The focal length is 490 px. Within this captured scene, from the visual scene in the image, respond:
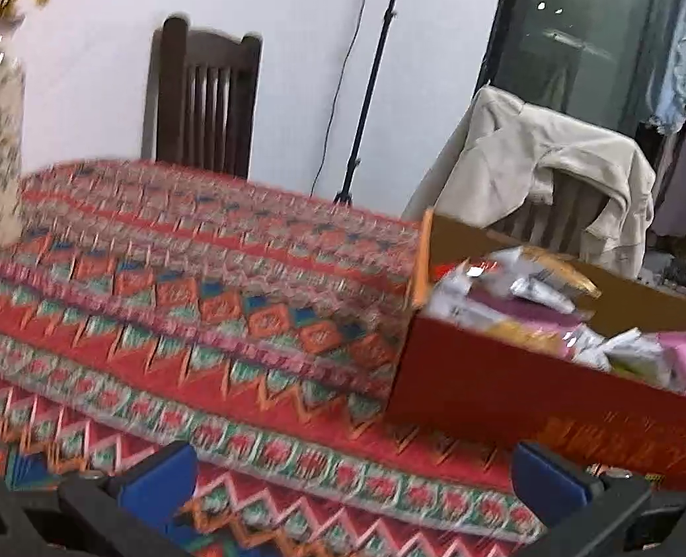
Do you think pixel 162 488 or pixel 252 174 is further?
pixel 252 174

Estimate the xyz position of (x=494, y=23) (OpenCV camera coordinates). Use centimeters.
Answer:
(57.1, -99.7, 166.7)

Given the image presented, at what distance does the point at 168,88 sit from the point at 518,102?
77.9cm

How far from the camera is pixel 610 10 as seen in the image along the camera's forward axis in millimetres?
1625

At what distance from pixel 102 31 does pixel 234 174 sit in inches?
21.88

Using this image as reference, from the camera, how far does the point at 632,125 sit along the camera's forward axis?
171.2cm

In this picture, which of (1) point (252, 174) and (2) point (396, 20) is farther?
(2) point (396, 20)

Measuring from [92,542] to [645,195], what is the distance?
1265 millimetres

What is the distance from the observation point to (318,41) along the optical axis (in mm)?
1411

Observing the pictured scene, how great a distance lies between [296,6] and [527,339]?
1.220 m

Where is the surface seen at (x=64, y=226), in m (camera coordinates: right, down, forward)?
(-0.256, -0.052, 0.404)

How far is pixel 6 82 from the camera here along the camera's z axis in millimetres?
295

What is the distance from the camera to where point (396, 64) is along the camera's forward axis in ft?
5.457

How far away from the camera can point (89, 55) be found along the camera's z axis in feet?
1.837

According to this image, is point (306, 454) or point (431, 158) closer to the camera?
point (306, 454)

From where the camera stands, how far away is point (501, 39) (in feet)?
5.555

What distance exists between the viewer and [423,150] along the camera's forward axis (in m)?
1.804

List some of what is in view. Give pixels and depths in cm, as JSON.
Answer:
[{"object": "patterned cloth", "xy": [129, 306], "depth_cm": 31.2}, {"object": "box", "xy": [558, 412], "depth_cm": 24.0}]
